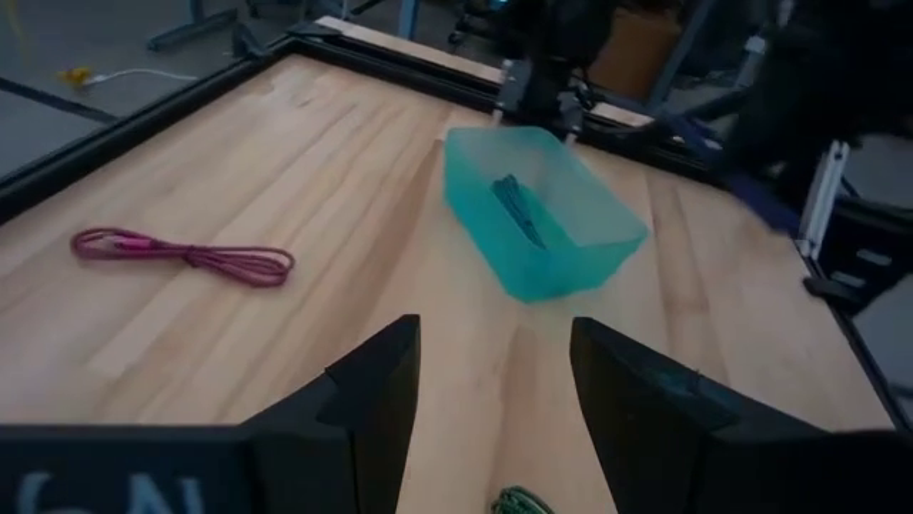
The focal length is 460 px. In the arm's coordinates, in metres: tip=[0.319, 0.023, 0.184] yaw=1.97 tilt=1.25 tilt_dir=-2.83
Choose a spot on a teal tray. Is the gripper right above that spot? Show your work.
Teal tray: at (599, 249)
Where the gripper would land: below the picture
Error right in the picture ≈ 0.137 m
Error up in the picture ≈ 0.230 m
Picture right, in the arm's axes = (cos(yaw), sin(yaw)) = (cos(1.97), sin(1.97)) = (-0.389, 0.921)
Picture up, in the arm's axes = (-sin(yaw), cos(yaw)) = (-0.921, -0.389)
Move = error right * picture right + error up * picture up = 0.137 * (-0.389, 0.921) + 0.230 * (-0.921, -0.389) = (-0.265, 0.037) m
New position = tip + move = (0.319, 0.023) + (-0.265, 0.037) = (0.054, 0.060) m
Distance to move = sqrt((-0.265)^2 + 0.037^2) = 0.268 m
Lined up (within 0.02 m)? 0.268 >= 0.02, so no
